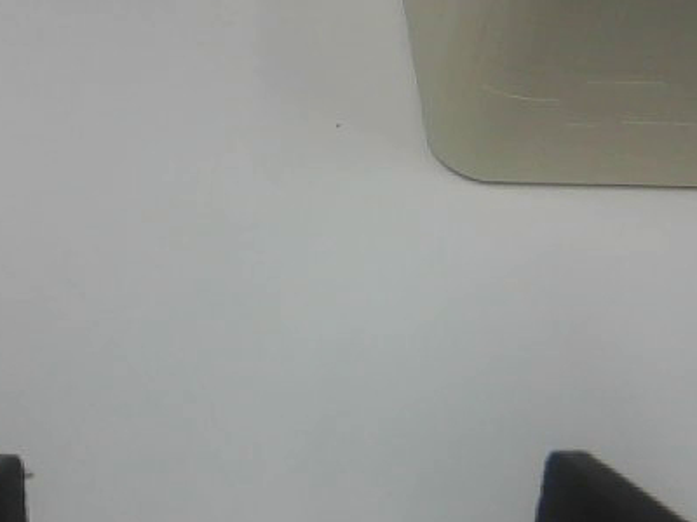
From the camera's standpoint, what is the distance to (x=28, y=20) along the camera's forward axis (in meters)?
0.472

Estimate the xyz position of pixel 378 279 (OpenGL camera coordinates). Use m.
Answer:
(0.014, -0.009, -0.406)

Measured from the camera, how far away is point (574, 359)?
0.394 m

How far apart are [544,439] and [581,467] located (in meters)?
0.267

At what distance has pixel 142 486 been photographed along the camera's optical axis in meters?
0.334

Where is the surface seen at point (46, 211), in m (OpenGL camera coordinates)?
(-0.142, 0.023, -0.402)

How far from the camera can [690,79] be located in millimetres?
392

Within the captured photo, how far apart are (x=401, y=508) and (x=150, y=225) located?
0.174 meters

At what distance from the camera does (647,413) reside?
0.384 meters

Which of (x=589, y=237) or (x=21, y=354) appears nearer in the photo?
(x=21, y=354)

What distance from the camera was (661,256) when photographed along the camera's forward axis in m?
0.435

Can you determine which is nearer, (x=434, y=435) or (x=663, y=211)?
(x=434, y=435)

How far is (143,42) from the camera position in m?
0.474

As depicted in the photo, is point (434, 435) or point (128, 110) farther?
point (128, 110)

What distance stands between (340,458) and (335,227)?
0.388 feet

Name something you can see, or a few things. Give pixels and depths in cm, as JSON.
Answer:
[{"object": "beige bin", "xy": [614, 44], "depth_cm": 37.3}]

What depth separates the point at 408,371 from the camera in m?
0.380

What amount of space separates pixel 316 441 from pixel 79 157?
0.186 meters
